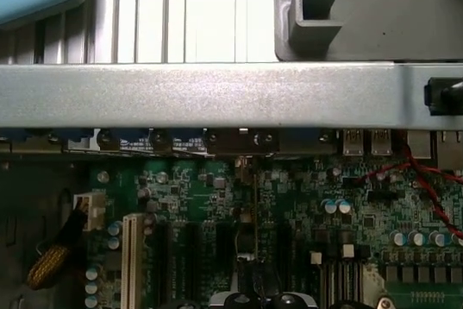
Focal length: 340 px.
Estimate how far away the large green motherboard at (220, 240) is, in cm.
23.1
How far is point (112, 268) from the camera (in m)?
0.230
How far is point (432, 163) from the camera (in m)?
0.207
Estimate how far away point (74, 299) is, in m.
0.226
